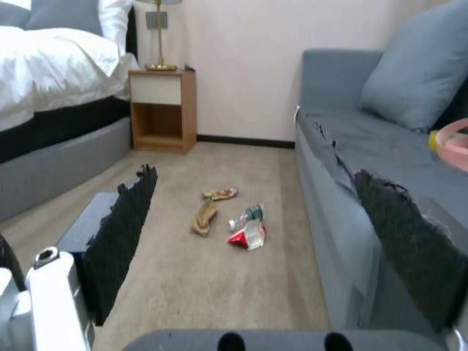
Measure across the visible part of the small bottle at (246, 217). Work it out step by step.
Physical span ≈ 16.1 cm
Edges: (228, 225), (264, 210)
Span in pixels = √((264 − 228)² + (225 − 210)²) = 39 px
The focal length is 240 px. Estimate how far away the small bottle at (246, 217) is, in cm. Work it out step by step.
Distance = focal length × physical span / span in pixels = 240 × 16.1 / 39 = 99.1 cm
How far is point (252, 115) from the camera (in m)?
1.926
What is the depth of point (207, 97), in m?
1.952
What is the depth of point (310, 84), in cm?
165.8
